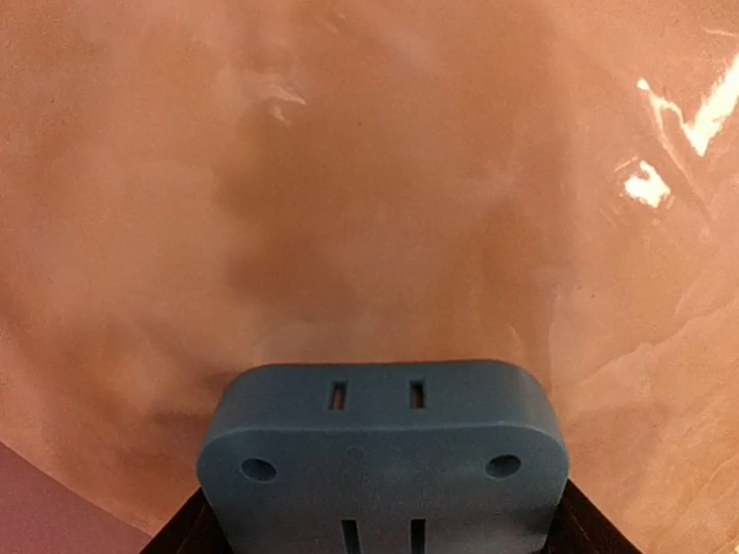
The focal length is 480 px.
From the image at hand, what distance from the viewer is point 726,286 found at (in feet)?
0.243

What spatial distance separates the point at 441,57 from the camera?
0.061 metres

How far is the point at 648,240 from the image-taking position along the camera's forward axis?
0.233 feet

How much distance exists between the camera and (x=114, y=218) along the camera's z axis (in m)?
0.073

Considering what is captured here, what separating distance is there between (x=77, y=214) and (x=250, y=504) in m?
0.060

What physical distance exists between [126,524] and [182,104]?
119mm

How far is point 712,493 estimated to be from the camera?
103mm

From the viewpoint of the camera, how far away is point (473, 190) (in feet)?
0.226

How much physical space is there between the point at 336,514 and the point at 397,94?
0.070 metres

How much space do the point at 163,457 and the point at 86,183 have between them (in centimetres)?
6.4

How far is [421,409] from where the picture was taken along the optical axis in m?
0.073

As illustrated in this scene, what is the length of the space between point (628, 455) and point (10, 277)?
140mm

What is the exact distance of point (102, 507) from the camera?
11.2cm

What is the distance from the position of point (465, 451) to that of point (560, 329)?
0.027m

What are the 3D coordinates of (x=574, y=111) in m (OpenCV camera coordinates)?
(0.030, -0.024, 0.063)

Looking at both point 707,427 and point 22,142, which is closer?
point 22,142

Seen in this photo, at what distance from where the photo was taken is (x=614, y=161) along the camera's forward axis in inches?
2.58

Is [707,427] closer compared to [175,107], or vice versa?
[175,107]

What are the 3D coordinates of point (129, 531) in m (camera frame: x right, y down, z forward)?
(-0.071, 0.076, 0.116)

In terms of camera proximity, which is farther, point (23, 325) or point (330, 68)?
point (23, 325)

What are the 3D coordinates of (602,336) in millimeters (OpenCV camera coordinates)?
(42, 11, 79)
